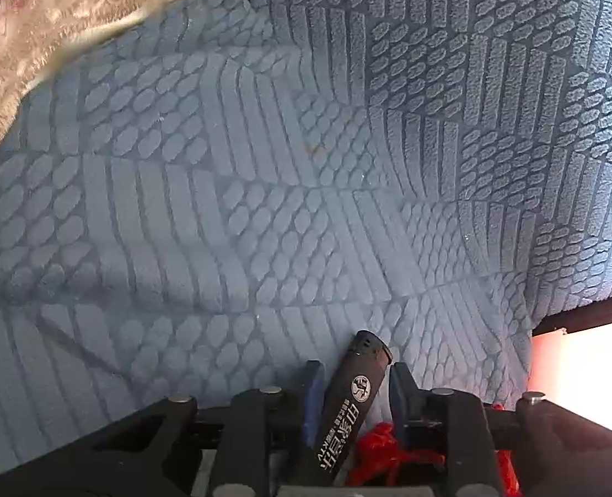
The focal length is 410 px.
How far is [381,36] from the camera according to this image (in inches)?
8.55

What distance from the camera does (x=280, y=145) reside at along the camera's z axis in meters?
0.206

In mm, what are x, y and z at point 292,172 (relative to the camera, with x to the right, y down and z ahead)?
(-7, -38, 207)

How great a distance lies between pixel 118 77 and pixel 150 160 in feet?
0.137

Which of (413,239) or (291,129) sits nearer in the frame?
(291,129)

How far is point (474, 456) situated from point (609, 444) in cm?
2.9

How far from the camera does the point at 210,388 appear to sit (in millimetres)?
149

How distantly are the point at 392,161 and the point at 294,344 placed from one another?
142 mm

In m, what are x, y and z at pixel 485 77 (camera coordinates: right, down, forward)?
(0.105, -0.105, 0.217)

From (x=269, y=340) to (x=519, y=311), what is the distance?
227 millimetres

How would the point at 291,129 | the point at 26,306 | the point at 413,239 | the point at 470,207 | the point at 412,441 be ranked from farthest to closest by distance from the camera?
the point at 470,207 > the point at 413,239 > the point at 291,129 > the point at 26,306 > the point at 412,441

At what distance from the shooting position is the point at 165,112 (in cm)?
16.9

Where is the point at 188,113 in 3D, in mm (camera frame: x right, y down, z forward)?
(-54, -61, 176)

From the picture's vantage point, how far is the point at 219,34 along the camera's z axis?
0.639 ft

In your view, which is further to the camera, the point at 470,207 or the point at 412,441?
the point at 470,207

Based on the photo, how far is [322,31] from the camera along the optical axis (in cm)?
22.1

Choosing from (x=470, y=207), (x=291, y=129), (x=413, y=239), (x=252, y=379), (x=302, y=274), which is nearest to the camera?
(x=252, y=379)

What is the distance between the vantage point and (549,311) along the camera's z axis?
0.312m

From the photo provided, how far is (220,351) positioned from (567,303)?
11.54 inches

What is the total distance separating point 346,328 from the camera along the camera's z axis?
19.8 cm

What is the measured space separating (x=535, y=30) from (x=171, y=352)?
0.801 ft

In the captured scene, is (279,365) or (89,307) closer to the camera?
(89,307)

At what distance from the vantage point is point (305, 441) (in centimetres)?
9.1
